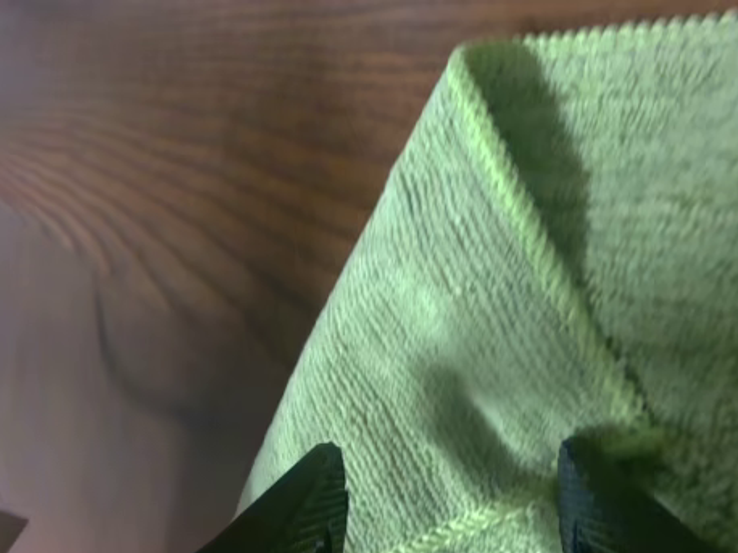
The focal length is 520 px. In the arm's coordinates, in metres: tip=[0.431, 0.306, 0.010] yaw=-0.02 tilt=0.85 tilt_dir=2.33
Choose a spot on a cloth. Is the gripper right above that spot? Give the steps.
Cloth: pixel (658, 255)
Spot straight below the gripper: (477, 470)
Offset right in the picture ≈ 0.035 m
Offset up in the picture ≈ 0.039 m
Picture right, in the arm's axes = (cos(yaw), sin(yaw)) = (cos(-0.02), sin(-0.02)) = (1.000, -0.020)
Picture up, in the arm's axes = (-sin(yaw), cos(yaw)) = (0.020, 1.000)
Move = offset right × picture right + offset up × picture up = 0.035 × (1.000, -0.020) + 0.039 × (0.020, 1.000) = (0.036, 0.038) m
New position = tip + move = (0.431, 0.306) + (0.036, 0.038) = (0.467, 0.344) m
Distance to move = √(0.036² + 0.038²) = 0.052 m
Lined up (within 0.02 m)? 0.052 ≥ 0.02, so no
